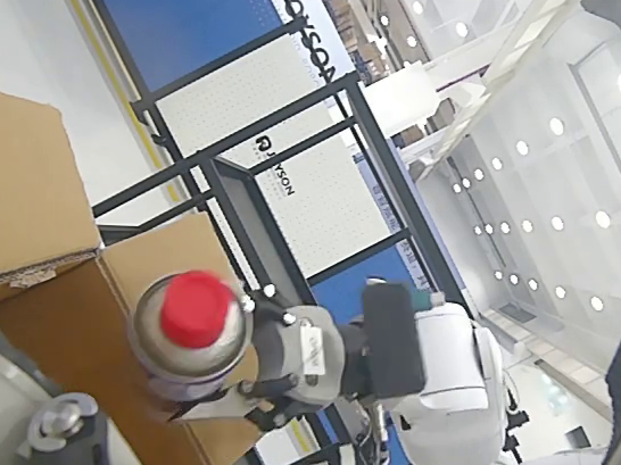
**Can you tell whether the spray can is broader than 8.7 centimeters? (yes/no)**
no

